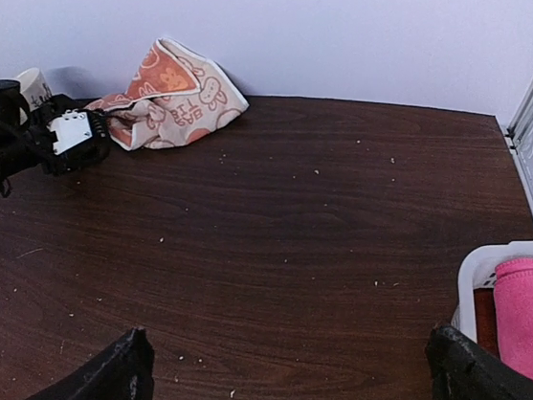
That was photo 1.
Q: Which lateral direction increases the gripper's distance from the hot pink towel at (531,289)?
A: Left.
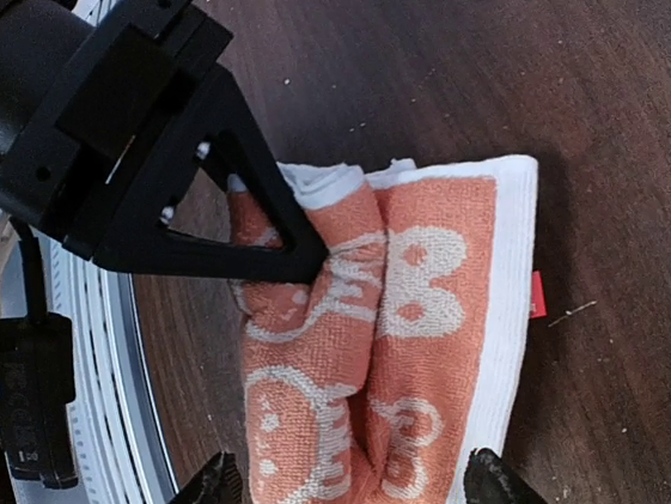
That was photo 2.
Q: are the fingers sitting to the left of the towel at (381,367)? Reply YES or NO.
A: YES.
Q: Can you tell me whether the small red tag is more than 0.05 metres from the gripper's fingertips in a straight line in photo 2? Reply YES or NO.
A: YES.
